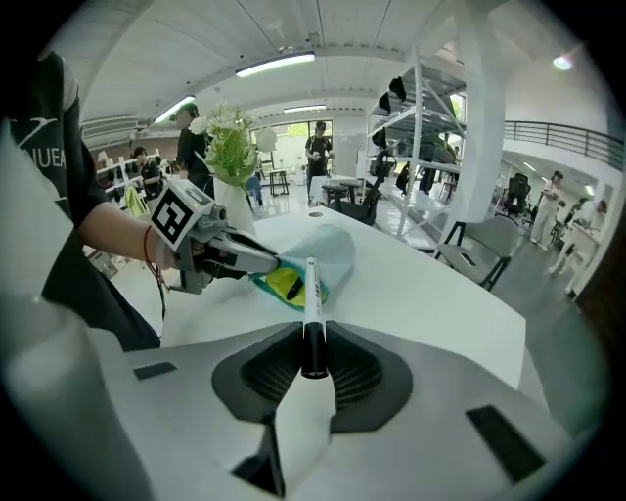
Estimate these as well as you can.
### Could you estimate how far the surface at x=206, y=327 is from the camera?
[A] 20.2 cm
[B] 30.7 cm
A

### The surface at x=432, y=275 from the surface at x=380, y=148, distance?
[A] 192.5 cm
[B] 130.2 cm
A

### From where the camera is, is the surface at x=208, y=289 the more distant one compared to the surface at x=382, y=303?
[A] No
[B] Yes
B

### what depth is the surface at x=398, y=214 at
[A] 150.6 cm
[B] 234.9 cm
B

### Is the surface at x=240, y=212 nearer than 60 cm to the camera or not?
[A] No
[B] Yes
B

### Say which is more distant from the camera: the surface at x=380, y=148 or the surface at x=432, y=275.
[A] the surface at x=380, y=148
[B] the surface at x=432, y=275
A

